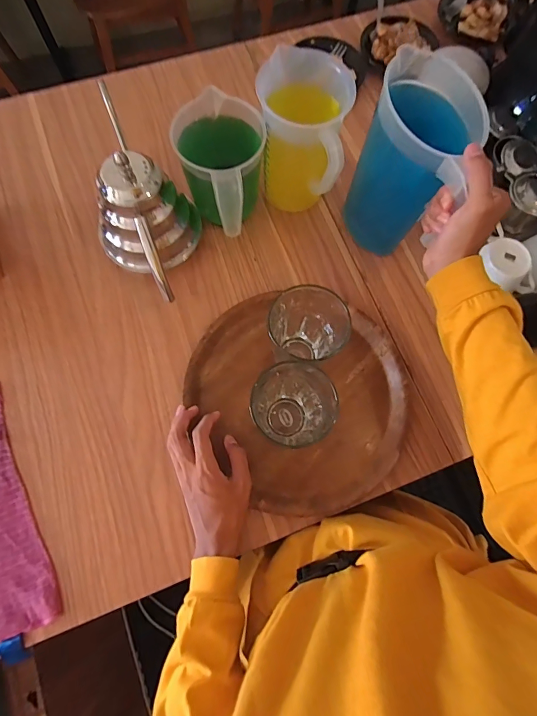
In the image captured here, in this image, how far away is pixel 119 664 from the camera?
115.5 centimetres

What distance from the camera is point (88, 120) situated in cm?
62.3

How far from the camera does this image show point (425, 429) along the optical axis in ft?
1.66

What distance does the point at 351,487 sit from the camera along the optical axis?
46.7 centimetres

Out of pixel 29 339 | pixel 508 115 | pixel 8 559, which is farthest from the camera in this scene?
pixel 508 115

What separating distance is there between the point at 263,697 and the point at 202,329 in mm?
401

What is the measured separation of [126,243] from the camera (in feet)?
1.70

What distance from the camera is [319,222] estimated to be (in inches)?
23.13

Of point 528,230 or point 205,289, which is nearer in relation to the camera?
point 205,289

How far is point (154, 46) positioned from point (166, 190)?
6.041 feet

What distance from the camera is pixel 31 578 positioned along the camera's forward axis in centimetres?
44.1

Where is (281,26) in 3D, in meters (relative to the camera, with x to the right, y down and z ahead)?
(0.075, -1.877, 2.117)

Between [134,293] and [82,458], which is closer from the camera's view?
[82,458]

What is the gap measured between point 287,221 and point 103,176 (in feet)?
0.88

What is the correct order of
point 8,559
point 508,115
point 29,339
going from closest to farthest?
1. point 8,559
2. point 29,339
3. point 508,115

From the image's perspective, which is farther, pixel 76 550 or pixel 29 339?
pixel 29 339

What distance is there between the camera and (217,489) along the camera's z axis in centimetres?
41.2

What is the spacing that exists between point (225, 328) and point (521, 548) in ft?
1.31

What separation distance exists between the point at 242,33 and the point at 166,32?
0.44 m

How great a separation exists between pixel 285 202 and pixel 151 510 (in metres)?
0.48

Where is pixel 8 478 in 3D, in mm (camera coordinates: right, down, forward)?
(-329, 153, 472)

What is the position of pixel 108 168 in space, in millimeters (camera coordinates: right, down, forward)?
(-189, -223, 441)

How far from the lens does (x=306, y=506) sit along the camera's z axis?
462 millimetres
